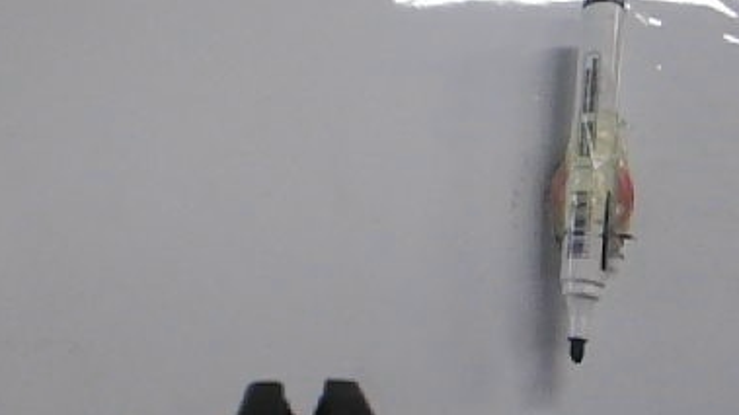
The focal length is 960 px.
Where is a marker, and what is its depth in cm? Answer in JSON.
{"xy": [589, 191], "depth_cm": 33.4}
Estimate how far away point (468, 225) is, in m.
0.352
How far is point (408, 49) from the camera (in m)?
0.375
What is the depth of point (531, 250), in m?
0.349
